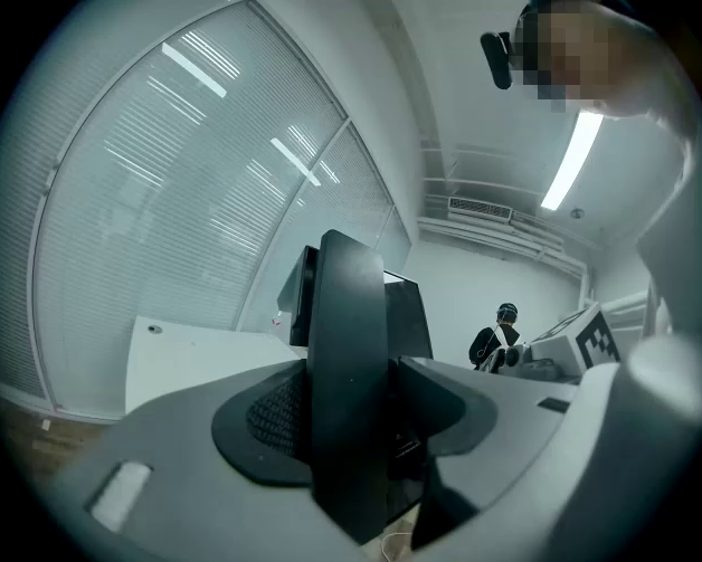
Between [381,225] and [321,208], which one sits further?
[381,225]

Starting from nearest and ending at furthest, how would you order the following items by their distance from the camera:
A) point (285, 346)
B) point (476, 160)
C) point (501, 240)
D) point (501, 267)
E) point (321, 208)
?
point (285, 346) < point (321, 208) < point (476, 160) < point (501, 240) < point (501, 267)

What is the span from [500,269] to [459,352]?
149.3 cm

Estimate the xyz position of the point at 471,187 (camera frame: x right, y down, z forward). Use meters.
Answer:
(1.958, -1.533, 2.189)

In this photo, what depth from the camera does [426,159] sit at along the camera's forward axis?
2.16m

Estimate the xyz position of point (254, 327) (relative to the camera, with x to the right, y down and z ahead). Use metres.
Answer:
(-0.619, 0.302, 0.979)

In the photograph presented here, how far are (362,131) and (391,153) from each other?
53.2 centimetres

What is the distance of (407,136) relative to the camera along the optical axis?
1.65 m

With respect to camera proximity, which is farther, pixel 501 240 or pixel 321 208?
pixel 501 240

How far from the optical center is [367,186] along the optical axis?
142.5 centimetres

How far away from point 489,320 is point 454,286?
2.412 ft

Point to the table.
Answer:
[183,350]

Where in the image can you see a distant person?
(499, 333)

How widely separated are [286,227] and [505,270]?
3147 mm

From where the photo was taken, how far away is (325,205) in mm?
1141

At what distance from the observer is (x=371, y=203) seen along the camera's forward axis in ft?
5.14

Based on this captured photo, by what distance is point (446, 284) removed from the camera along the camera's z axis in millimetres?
2470

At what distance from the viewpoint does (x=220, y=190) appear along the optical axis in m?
0.61

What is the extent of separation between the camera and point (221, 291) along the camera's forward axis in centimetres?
76.9
